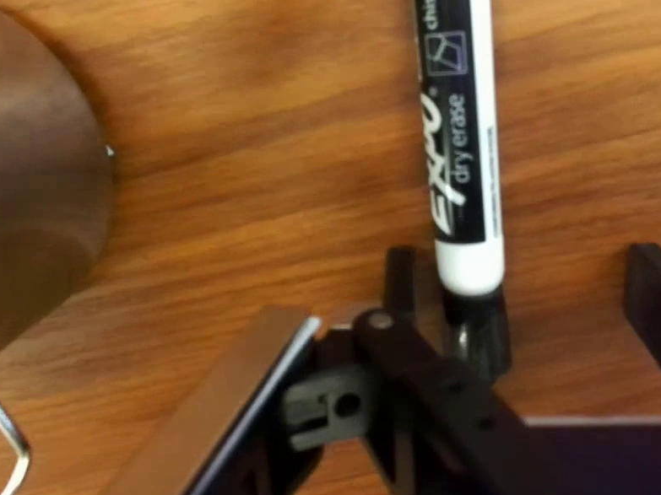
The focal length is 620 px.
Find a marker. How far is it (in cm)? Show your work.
Position in the image: (464, 228)
Opposite edges: (425, 144), (496, 140)
Apparent span = √((496 - 425)² + (144 - 140)²) = 71 px
Actual span ≈ 1.7 cm
Depth = focal length · actual span / apparent span = 620 · 1.7 / 71 = 14.8 cm
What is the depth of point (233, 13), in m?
0.151
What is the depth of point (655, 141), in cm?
15.9
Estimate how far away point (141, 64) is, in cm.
15.4
